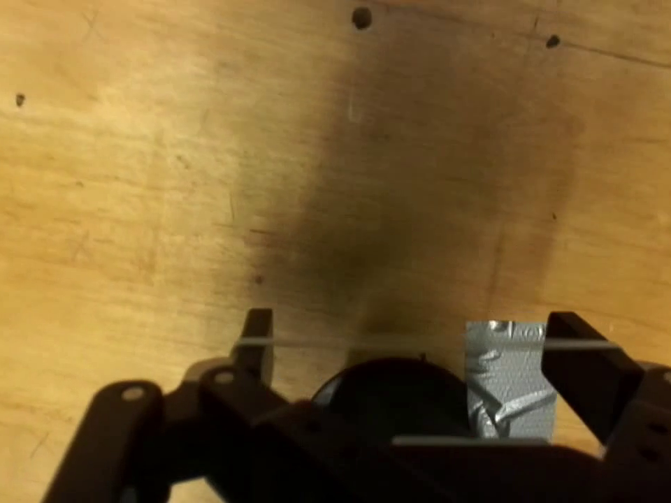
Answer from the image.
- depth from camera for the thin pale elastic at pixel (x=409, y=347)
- 27 cm
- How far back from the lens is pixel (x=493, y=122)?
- 25 cm
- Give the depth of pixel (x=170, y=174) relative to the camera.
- 25 cm
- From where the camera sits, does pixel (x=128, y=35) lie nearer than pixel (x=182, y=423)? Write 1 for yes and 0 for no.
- 0
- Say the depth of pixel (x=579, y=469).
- 9 cm
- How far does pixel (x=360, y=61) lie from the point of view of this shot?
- 24 cm
